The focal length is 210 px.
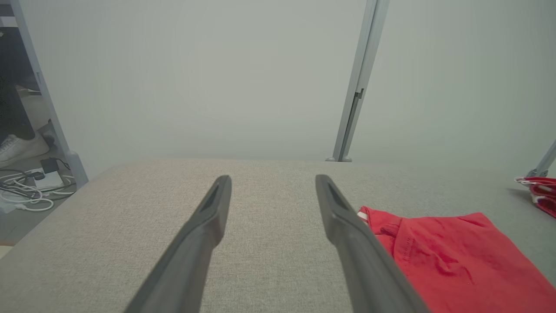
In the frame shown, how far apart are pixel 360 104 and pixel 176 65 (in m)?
0.641

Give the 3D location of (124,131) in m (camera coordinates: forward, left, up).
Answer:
(0.735, 0.550, 0.121)

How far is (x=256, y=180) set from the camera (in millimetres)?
419

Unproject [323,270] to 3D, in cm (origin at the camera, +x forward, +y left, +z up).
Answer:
(25.4, -5.4, -12.6)

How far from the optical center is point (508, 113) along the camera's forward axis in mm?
831

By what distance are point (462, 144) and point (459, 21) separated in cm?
48.9

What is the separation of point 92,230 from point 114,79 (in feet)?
1.903

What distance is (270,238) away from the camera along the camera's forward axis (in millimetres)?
290

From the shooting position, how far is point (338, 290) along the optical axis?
235 millimetres

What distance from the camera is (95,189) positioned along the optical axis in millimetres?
380

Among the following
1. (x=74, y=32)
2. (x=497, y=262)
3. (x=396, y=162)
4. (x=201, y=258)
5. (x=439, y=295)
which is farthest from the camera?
(x=396, y=162)

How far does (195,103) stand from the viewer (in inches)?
28.12

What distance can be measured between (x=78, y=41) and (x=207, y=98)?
40.1 cm

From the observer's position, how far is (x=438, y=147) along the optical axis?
88.5 cm

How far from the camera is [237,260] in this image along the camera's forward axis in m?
0.257

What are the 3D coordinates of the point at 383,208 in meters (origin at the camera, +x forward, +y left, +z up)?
(0.361, -0.180, -0.074)

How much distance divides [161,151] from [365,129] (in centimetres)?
78.3

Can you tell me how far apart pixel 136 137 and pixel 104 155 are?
15.9cm

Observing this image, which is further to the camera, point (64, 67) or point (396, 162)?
point (396, 162)

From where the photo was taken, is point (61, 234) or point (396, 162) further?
point (396, 162)

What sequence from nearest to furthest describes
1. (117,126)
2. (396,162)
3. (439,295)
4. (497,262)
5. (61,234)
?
(439,295), (497,262), (61,234), (117,126), (396,162)

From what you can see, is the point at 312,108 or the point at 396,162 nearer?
the point at 312,108

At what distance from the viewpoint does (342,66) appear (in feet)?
2.303
